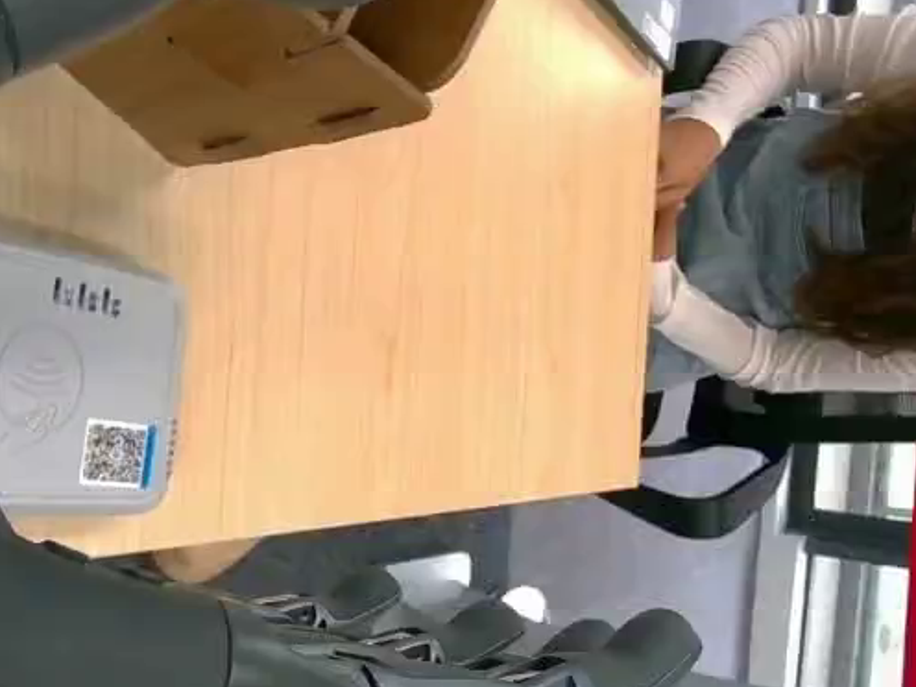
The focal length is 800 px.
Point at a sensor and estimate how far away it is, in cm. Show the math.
Location: (45, 386)
Endpoints: (31, 511), (51, 246)
Size in pixels = √((51 - 31)² + (511 - 246)²) = 266 px
Actual size ≈ 8.4 cm
Depth = focal length × actual size / size in pixels = 800 × 8.4 / 266 = 25.3 cm
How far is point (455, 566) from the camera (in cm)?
161.1
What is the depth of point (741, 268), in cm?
93.9
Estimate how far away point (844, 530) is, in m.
3.048
